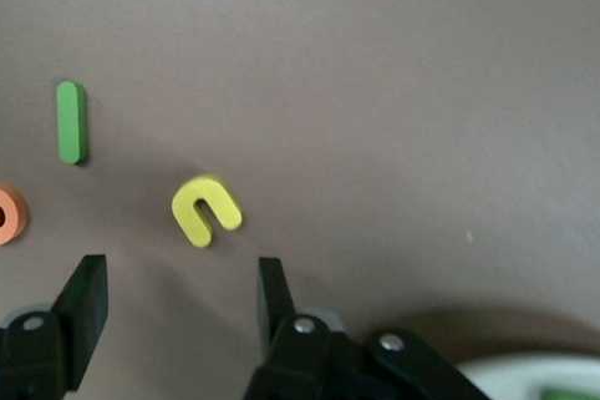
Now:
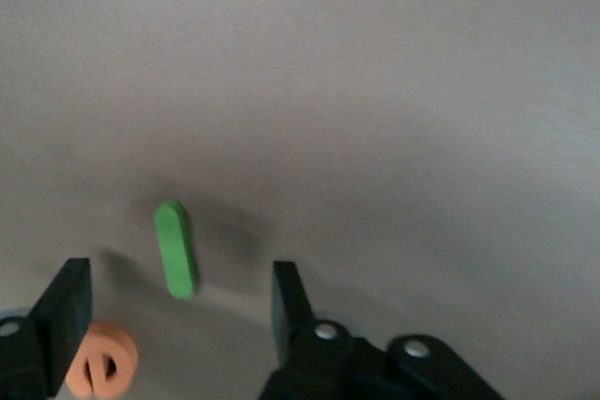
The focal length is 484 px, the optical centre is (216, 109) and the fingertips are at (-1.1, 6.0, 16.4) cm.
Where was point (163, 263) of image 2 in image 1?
[58, 131]
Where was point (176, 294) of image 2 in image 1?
[64, 160]
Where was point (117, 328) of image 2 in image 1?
[14, 188]
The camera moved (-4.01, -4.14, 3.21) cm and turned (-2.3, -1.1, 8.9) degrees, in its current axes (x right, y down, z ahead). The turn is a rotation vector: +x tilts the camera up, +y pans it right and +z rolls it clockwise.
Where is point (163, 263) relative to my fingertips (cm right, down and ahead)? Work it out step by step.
Match in image 1: (58, 131)
Lens distortion: small
Corrected for the turn = (58, 131) rotated by (2.3, 1.1, -8.9) degrees = (72, 135)
Disparity in y = 135 - 263 = -128 px
Pixels from centre = 135 - 109 = 26 px
Depth = (focal length * move down - pixels from centre * move ahead) / disparity = (484 * (-4.14) - 26 * 3.21) / (-128) = (-2003.76 - 83.46) / (-128) = -2087.22 / (-128) = 16.3 cm
Right of the camera = (x - centre x) * depth / focal length = (163 - 216) * 16.3 / 484 = -1.8 cm
Down from the camera = (y - centre y) * depth / focal length = (263 - 109) * 16.3 / 484 = 5.2 cm
Offset = (right, down, depth) - fingertips = (-1.8, 5.2, 16.3) - (-1.1, 6.0, 16.4) = (-0.7, -0.8, -0.1) cm
Is that point where the fingertips would close? yes
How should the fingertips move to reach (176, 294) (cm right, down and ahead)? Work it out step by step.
Match in image 1: (64, 160)
Lens distortion: small
Corrected for the turn = (64, 160) rotated by (2.3, 1.1, -8.9) degrees = (83, 162)
Disparity in y = 162 - 294 = -132 px
Pixels from centre = 162 - 109 = 53 px
Depth = (focal length * move down - pixels from centre * move ahead) / disparity = (484 * (-4.14) - 53 * 3.21) / (-132) = (-2003.76 - 170.13) / (-132) = -2173.89 / (-132) = 16.5 cm
Right of the camera = (x - centre x) * depth / focal length = (176 - 216) * 16.5 / 484 = -1.4 cm
Down from the camera = (y - centre y) * depth / focal length = (294 - 109) * 16.5 / 484 = 6.3 cm
Offset = (right, down, depth) - fingertips = (-1.4, 6.3, 16.5) - (-1.1, 6.0, 16.4) = (-0.3, 0.3, 0.1) cm
Is that point where the fingertips would close? yes
